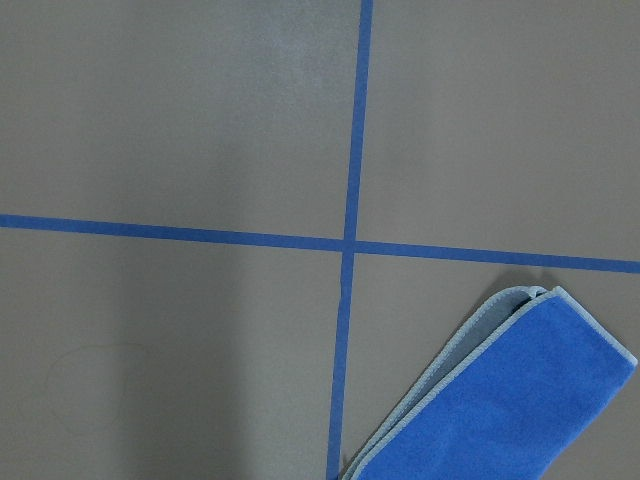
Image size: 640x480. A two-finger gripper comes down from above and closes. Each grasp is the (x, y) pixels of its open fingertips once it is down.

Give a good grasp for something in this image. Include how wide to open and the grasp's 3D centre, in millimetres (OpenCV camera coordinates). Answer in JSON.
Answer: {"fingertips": [[513, 317], [545, 271]], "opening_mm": 48, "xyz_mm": [174, 46, 387]}

